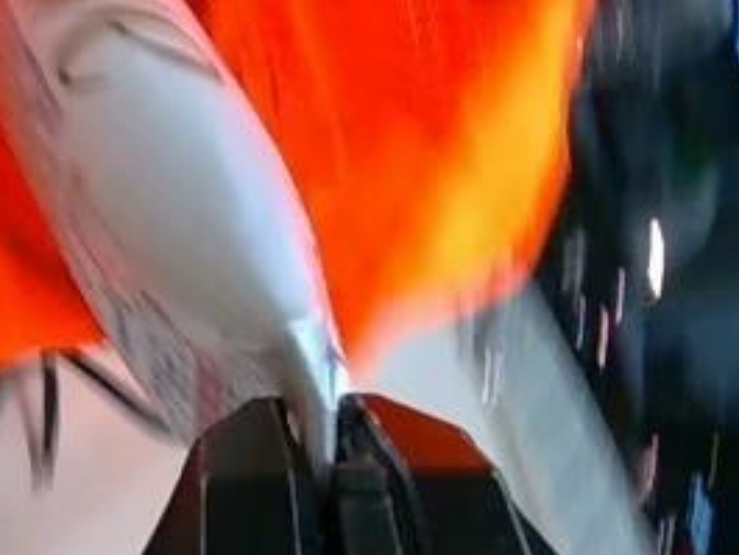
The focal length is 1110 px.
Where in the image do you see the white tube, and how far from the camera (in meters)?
(163, 193), 0.101 meters

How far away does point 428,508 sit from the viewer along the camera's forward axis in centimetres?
7.3

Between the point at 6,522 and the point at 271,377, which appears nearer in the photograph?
the point at 271,377

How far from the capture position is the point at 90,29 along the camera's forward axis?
113 mm

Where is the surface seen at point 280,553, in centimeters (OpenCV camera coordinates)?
(-0.6, 1.7, 6.8)

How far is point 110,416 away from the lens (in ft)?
0.636

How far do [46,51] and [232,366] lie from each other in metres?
0.043

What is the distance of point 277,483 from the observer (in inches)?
2.95

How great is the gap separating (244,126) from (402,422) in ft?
0.118

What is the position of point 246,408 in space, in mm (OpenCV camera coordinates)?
(-10, 11, 89)

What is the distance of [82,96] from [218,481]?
0.050 metres

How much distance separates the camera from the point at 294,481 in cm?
7.6

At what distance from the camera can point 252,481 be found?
0.075 meters

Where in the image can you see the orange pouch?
(467, 82)

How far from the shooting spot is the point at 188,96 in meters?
0.107

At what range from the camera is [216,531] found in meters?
0.069
